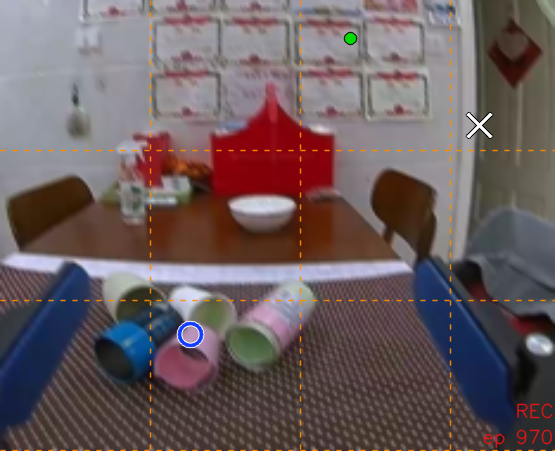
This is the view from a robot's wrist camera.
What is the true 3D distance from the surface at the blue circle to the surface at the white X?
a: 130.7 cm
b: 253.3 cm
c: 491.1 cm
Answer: b: 253.3 cm
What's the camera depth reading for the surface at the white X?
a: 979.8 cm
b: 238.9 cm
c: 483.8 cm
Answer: b: 238.9 cm
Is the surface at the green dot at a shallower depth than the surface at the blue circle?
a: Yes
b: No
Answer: b: No
